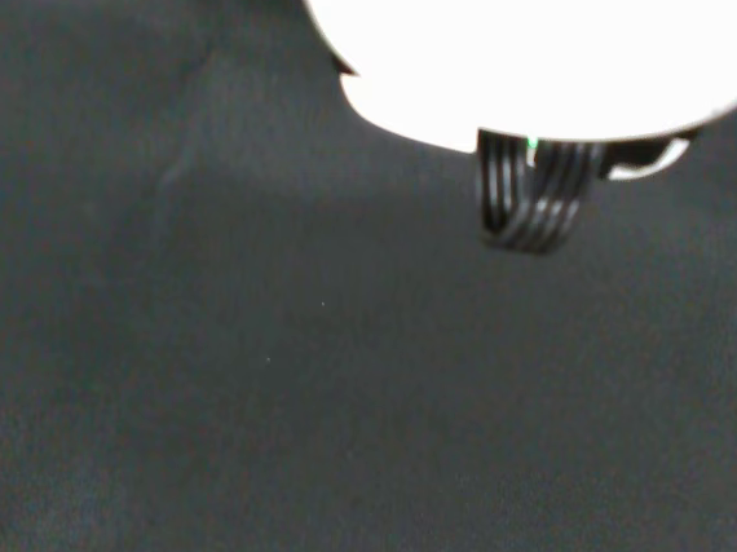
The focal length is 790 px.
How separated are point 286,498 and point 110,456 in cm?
6.3

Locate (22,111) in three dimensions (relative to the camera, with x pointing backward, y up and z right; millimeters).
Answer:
(-318, 65, -137)

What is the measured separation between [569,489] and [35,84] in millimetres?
256

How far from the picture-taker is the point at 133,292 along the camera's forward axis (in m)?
0.294

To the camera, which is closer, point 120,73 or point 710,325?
point 710,325

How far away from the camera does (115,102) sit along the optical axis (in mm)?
317

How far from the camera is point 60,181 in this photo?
308 millimetres

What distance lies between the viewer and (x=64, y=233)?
302 millimetres

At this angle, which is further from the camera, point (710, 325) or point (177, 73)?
point (177, 73)

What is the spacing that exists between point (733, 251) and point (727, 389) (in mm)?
51

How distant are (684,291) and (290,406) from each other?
14.6 cm

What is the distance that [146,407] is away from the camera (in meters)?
0.280

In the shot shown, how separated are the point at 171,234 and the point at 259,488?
0.100m

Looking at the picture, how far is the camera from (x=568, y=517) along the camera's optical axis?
262mm

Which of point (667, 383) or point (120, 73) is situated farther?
point (120, 73)

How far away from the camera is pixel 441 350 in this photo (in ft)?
0.922

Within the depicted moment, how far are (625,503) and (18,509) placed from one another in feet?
0.667

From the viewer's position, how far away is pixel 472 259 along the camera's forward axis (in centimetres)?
29.1

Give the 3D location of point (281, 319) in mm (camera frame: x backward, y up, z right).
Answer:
(-288, -16, -32)

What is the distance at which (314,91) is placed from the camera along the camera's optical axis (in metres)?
0.314

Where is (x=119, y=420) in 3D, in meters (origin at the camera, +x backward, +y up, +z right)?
(-0.279, -0.051, -0.087)
